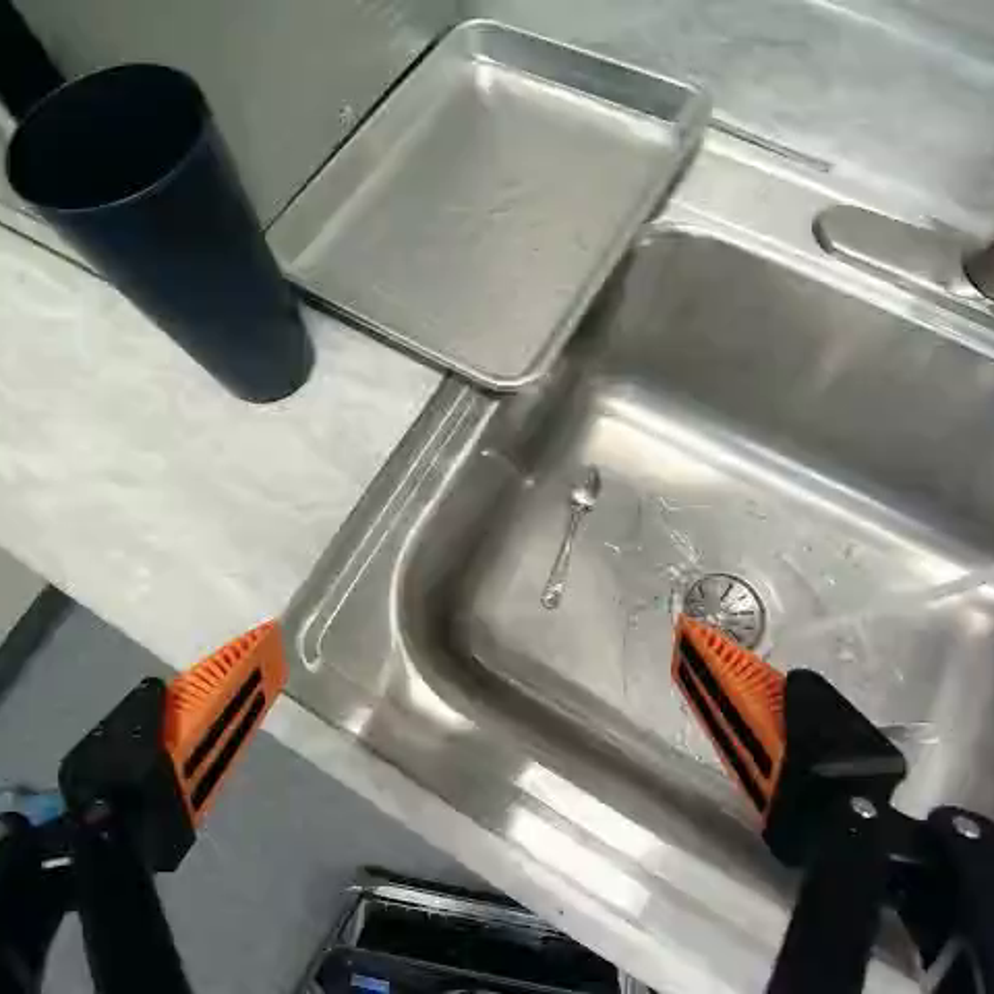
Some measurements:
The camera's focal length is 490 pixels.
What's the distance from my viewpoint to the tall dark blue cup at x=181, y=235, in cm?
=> Around 20.7 cm.
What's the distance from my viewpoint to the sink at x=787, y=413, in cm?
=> Around 45.8 cm.
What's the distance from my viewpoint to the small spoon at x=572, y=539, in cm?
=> Around 51.1 cm.
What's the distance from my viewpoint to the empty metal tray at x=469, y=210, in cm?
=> Around 38.1 cm.
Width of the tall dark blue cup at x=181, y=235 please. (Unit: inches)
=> Around 3.0 in.
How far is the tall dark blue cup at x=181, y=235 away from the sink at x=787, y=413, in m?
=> Around 0.491 m.
